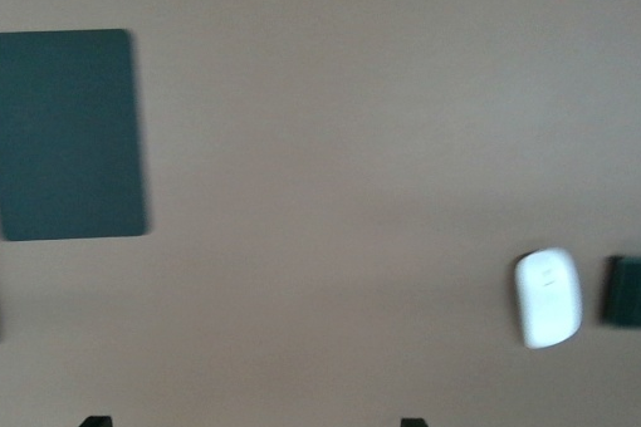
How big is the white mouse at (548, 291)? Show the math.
Real size ≈ 10.7 cm
Opposite edges: (542, 251), (556, 342)
Size in the image = √((556 − 542)² + (342 − 251)²) = 92 px
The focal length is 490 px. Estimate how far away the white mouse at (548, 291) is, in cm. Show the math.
Depth = focal length × real size / size in the image = 490 × 10.7 / 92 = 57.0 cm
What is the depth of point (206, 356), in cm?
55.6
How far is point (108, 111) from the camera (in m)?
0.494
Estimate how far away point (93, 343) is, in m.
0.547
